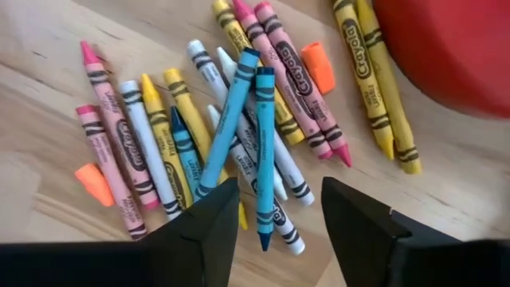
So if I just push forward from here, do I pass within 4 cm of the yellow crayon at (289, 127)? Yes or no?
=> yes
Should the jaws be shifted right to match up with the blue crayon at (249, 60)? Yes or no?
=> no
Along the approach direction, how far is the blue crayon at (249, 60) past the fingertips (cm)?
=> It's 2.8 cm.
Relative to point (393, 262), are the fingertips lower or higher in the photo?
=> The fingertips are higher in the photo.
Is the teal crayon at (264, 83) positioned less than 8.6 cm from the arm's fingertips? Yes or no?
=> yes
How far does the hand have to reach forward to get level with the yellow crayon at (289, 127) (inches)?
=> Around 1.1 in to go.
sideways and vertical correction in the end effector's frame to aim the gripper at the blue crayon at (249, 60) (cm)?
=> It's 1.6 cm left and 5.0 cm up in the gripper's frame.
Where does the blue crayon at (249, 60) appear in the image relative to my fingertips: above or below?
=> In the image, the blue crayon at (249, 60) is above the fingertips.
